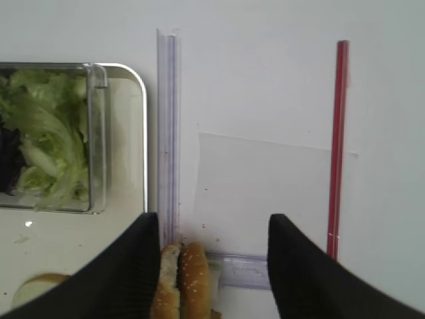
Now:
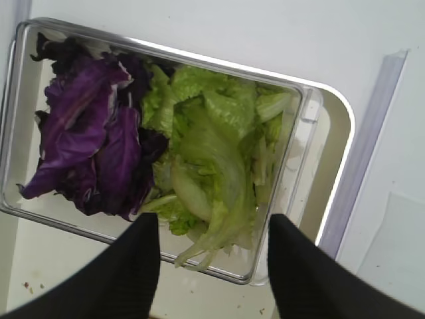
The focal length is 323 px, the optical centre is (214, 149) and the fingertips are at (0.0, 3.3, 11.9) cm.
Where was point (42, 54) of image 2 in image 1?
out of view
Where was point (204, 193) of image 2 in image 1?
[49, 155]
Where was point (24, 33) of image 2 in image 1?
out of view
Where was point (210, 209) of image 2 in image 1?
[56, 166]
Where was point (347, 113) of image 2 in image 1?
[137, 79]
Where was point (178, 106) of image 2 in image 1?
[4, 95]
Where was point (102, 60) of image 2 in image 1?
out of view
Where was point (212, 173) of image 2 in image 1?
[47, 139]
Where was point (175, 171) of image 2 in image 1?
[25, 145]
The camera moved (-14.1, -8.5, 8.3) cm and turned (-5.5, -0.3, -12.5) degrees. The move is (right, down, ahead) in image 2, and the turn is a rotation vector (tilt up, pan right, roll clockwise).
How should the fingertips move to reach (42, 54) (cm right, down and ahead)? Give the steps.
In image 1: out of view, so can't triangulate
Depth ≈ 23.0 cm
Right of the camera ≈ -12.1 cm
Down from the camera ≈ -6.7 cm
Offset = (right, down, depth) - fingertips = (-12.1, -6.7, 23.0) - (0.0, 3.3, 11.9) = (-12.1, -10.0, 11.1) cm
Would the fingertips close on that exact spot? no
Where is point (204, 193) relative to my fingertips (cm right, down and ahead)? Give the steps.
In image 1: (49, 155)
Lens distortion: small
With the camera's turn undone = (49, 155) rotated by (5.5, 0.3, 12.5) degrees = (56, 88)
Shift in x = 56 - 204 = -148 px
Pixels from centre = 56 - 214 = -158 px
Depth = (focal length · move right - pixels from centre · move ahead) / shift = (323 · (-14.1) - (-158) · 8.3) / (-148) = (-4554.3 - (-1311.4)) / (-148) = -3242.9 / (-148) = 21.9 cm
Right of the camera = (x - centre x) · depth / focal length = (204 - 214) · 21.9 / 323 = -0.7 cm
Down from the camera = (y - centre y) · depth / focal length = (193 - 149) · 21.9 / 323 = 3.0 cm
Offset = (right, down, depth) - fingertips = (-0.7, 3.0, 21.9) - (0.0, 3.3, 11.9) = (-0.7, -0.3, 10.0) cm
Would the fingertips close on that exact spot? no
